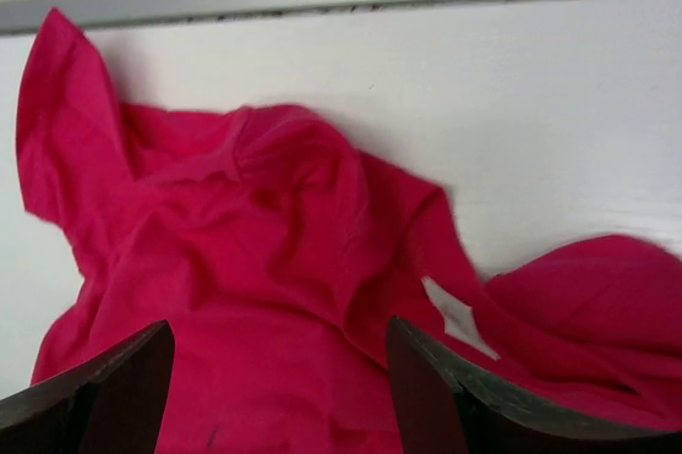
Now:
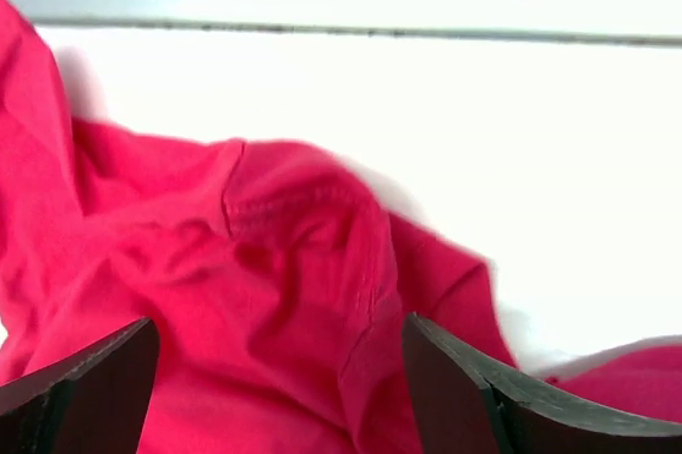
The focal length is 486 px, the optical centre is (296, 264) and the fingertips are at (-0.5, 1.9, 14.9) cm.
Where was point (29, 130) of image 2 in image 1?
[87, 117]
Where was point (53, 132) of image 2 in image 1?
[105, 117]
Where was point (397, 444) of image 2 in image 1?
[374, 332]
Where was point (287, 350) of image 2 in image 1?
[294, 271]
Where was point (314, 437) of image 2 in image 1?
[317, 334]
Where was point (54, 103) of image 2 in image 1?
[104, 93]
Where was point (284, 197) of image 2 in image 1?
[280, 149]
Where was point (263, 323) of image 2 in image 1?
[276, 251]
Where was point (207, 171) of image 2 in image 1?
[223, 135]
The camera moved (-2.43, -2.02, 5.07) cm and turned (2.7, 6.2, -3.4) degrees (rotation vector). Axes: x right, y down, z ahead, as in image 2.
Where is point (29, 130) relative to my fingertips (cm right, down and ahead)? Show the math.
In image 1: (87, 117)
Lens distortion: small, but the point shifts too little to triangulate reliably
Depth by eye ≈ 24.5 cm
Right of the camera = (x − centre x) × depth ÷ focal length = (29 − 296) × 24.5 ÷ 486 = -13.5 cm
Down from the camera = (y − centre y) × depth ÷ focal length = (130 − 264) × 24.5 ÷ 486 = -6.8 cm
From the fingertips = (right, down, depth) − fingertips = (-13.5, -6.8, 24.5) − (-0.5, 1.9, 14.9) = (-13.0, -8.7, 9.6) cm
Between the fingers? no
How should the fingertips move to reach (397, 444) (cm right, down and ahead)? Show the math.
In image 1: (374, 332)
Lens distortion: small
With the camera's turn undone = (374, 332) rotated by (-2.7, -6.2, 3.4) degrees = (316, 358)
Shift in y = 358 − 444 = -86 px
Pixels from centre = 358 − 264 = 94 px
Depth = (focal length × move down − pixels from centre × move ahead) ÷ shift = (486 × (-2.02) − 94 × 5.07) ÷ (-86) = (-981.72 − 476.58) ÷ (-86) = -1458.3 ÷ (-86) = 17.0 cm
Right of the camera = (x − centre x) × depth ÷ focal length = (397 − 296) × 17.0 ÷ 486 = 3.5 cm
Down from the camera = (y − centre y) × depth ÷ focal length = (444 − 264) × 17.0 ÷ 486 = 6.3 cm
From the fingertips = (right, down, depth) − fingertips = (3.5, 6.3, 17.0) − (-0.5, 1.9, 14.9) = (4.0, 4.4, 2.1) cm
Between the fingers? no
